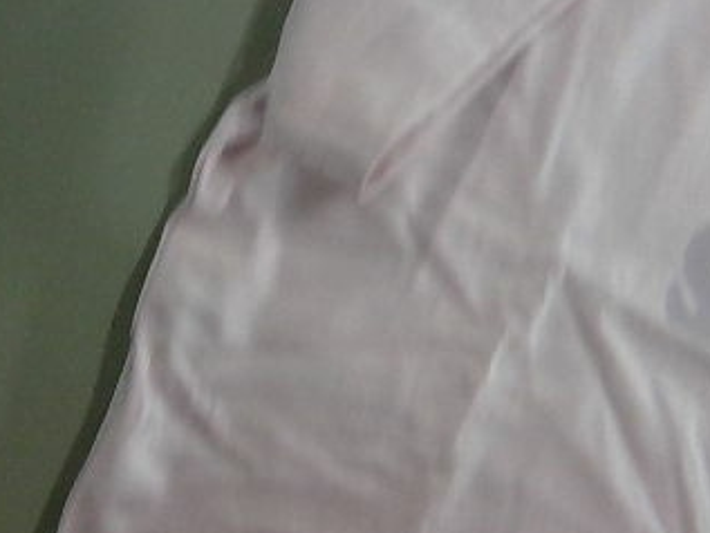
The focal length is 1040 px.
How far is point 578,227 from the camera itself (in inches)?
12.48

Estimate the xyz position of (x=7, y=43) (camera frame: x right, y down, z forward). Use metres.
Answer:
(-0.093, -0.060, 0.276)

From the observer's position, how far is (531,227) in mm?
313

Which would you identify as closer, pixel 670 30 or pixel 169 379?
pixel 169 379

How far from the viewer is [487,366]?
0.311 m

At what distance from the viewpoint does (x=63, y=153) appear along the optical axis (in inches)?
11.12

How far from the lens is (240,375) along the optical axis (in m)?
0.294

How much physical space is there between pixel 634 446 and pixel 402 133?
0.396 ft

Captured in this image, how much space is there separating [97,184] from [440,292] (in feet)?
0.339

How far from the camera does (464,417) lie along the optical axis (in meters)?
0.310

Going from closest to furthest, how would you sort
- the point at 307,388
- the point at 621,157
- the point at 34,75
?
the point at 34,75 → the point at 307,388 → the point at 621,157

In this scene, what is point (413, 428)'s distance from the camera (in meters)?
0.305

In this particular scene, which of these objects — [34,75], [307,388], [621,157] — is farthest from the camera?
[621,157]

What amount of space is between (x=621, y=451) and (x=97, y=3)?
203mm

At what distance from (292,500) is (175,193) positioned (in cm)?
9.4

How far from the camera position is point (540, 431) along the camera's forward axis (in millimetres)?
316

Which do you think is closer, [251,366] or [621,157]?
[251,366]

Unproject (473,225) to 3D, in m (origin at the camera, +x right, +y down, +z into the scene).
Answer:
(0.035, -0.012, 0.309)

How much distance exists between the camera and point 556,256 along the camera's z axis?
12.38 inches

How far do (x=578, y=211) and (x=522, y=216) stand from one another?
0.061 ft

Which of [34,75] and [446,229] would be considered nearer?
[34,75]

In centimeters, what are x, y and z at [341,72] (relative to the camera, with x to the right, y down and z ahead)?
(-0.4, -5.5, 29.6)

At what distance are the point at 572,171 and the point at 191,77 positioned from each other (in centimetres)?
11.7
